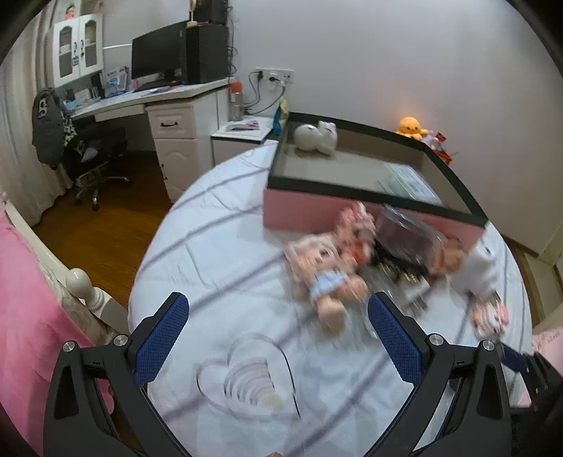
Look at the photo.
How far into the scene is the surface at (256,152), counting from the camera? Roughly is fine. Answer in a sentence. The distance between the camera and the surface at (256,152) comes out to 334 mm.
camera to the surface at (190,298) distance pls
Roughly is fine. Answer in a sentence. By my estimate, the surface at (190,298) is 154 mm from the camera.
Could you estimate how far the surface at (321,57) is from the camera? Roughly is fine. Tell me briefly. The camera depth at the surface at (321,57) is 945 mm.
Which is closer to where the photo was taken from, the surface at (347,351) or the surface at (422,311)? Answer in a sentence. Comparing the surface at (347,351) with the surface at (422,311), the nearer to the camera is the surface at (347,351).
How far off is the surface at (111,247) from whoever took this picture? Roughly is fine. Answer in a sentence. In camera coordinates, the surface at (111,247) has a depth of 1021 mm.
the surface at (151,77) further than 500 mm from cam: Yep.
